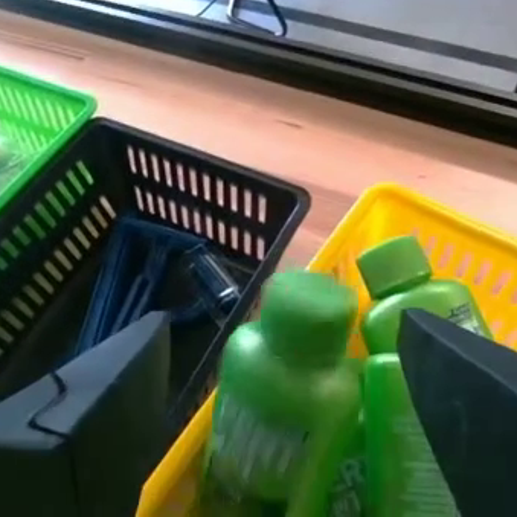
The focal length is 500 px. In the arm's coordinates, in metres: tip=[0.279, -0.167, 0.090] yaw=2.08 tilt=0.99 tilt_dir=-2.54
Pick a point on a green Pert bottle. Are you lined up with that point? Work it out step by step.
Green Pert bottle: at (289, 392)
Where the gripper would land if lowered straight down: (299, 363)
Error right in the picture ≈ -0.003 m
Error up in the picture ≈ -0.007 m
Picture right, in the arm's axes = (cos(yaw), sin(yaw)) = (cos(2.08), sin(2.08)) = (-0.487, 0.873)
Picture up, in the arm's axes = (-sin(yaw), cos(yaw)) = (-0.873, -0.487)
Move = error right * picture right + error up * picture up = -0.003 * (-0.487, 0.873) + (-0.007) * (-0.873, -0.487) = (0.008, 0.001) m
Goal = tip + move = (0.279, -0.167) + (0.008, 0.001) = (0.287, -0.166) m
Distance to move = sqrt(0.008^2 + 0.001^2) = 0.008 m
Lined up (within 0.02 m)? 0.008 < 0.02, so yes
